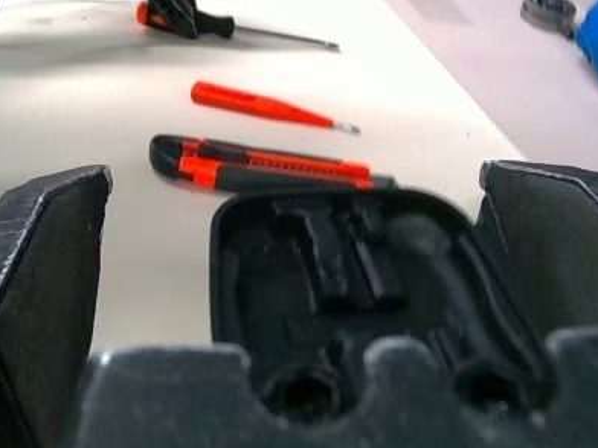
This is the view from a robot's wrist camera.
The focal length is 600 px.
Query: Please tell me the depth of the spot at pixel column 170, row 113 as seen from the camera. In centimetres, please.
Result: 40.4 centimetres.
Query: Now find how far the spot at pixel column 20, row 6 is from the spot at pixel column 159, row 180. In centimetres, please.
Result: 26.9 centimetres.
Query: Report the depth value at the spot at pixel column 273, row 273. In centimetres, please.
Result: 29.3 centimetres.
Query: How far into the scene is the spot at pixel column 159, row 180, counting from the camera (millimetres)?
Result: 348 millimetres.
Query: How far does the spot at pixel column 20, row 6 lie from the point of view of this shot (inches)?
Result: 19.3 inches.
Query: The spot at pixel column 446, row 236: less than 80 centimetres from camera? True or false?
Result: True.
